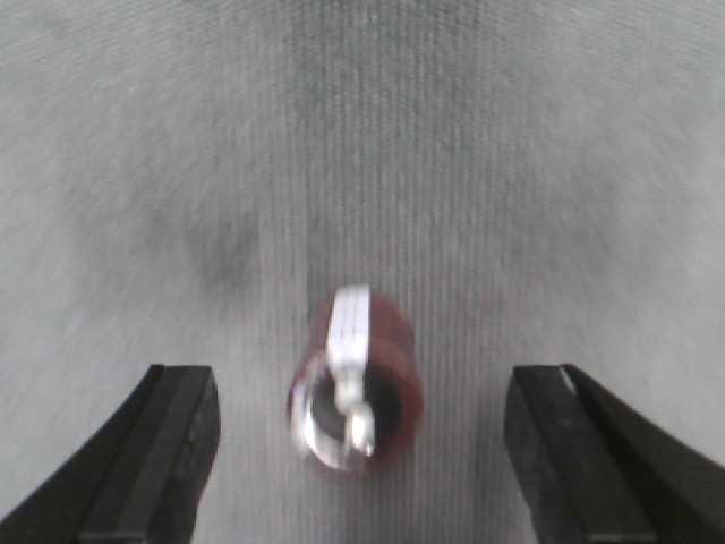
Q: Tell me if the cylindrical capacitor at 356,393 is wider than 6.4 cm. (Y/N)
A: N
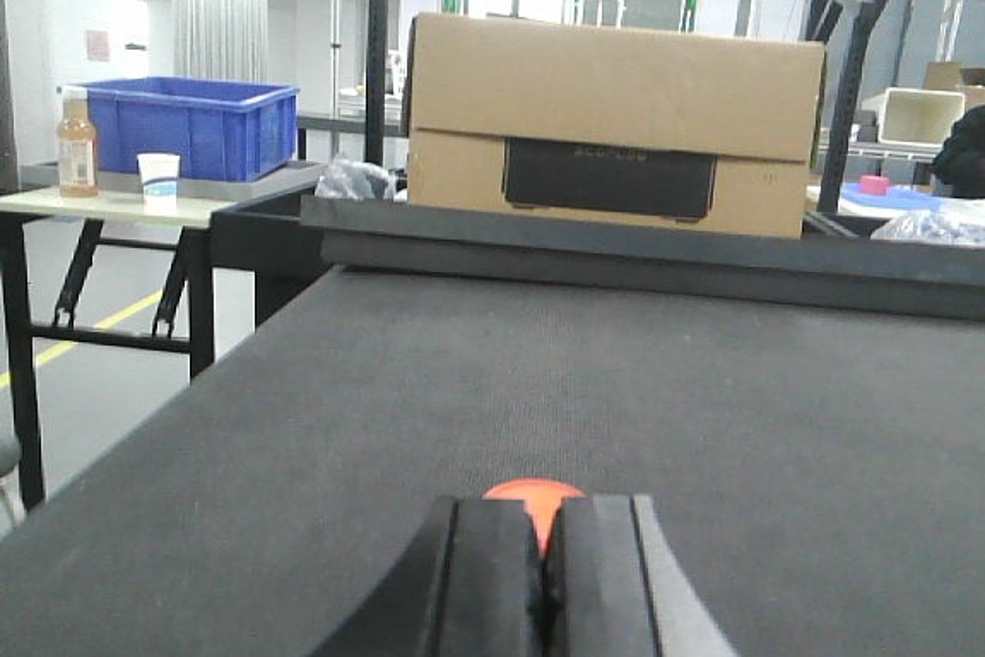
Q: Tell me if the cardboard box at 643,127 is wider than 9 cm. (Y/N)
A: Y
